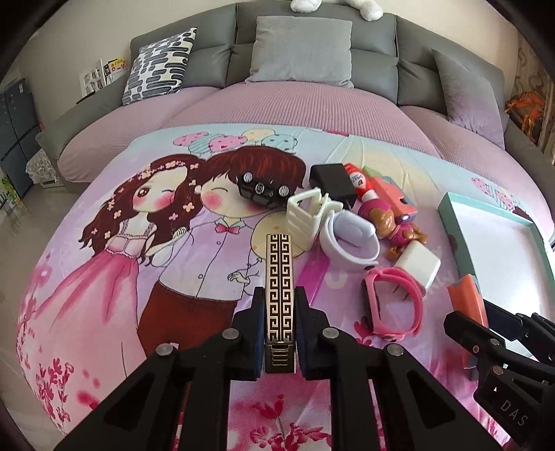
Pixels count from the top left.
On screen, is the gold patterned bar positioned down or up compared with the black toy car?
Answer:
down
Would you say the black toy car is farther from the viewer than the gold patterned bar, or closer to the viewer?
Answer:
farther
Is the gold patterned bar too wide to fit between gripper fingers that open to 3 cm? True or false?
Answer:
false
